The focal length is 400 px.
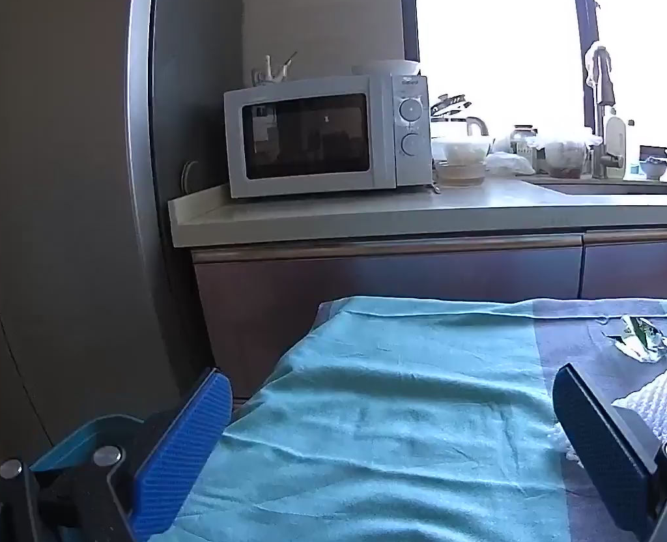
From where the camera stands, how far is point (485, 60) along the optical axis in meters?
1.157

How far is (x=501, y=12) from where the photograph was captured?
109.5cm

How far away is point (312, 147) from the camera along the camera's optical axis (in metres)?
0.842

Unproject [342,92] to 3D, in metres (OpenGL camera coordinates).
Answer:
(0.010, 0.373, -0.786)

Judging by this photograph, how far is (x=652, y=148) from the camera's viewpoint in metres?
1.055

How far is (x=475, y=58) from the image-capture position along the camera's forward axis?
3.805 ft

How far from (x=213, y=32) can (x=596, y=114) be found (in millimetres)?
1171

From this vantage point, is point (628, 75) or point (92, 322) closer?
point (92, 322)

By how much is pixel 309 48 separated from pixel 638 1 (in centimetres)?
134.6

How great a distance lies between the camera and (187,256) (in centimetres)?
77.1

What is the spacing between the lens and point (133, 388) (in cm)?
71.7

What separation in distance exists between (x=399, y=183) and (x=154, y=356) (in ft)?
2.001

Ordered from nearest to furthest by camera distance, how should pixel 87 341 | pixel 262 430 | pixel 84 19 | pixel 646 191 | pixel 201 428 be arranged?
pixel 201 428 → pixel 262 430 → pixel 84 19 → pixel 87 341 → pixel 646 191

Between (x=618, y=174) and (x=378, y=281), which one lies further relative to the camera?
(x=618, y=174)

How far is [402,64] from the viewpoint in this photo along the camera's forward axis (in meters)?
0.871

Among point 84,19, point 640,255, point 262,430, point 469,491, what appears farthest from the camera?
point 640,255

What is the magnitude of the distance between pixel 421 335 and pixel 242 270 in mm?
404

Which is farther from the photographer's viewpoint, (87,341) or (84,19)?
(87,341)

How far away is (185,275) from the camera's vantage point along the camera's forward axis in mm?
768

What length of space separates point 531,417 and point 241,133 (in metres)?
0.798

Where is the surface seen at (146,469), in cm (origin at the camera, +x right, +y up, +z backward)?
(-4.0, -4.1, -7.1)

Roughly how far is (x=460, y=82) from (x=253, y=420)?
1.261 metres

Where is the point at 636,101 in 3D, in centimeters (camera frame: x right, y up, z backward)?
(114.9, 65.9, -112.7)
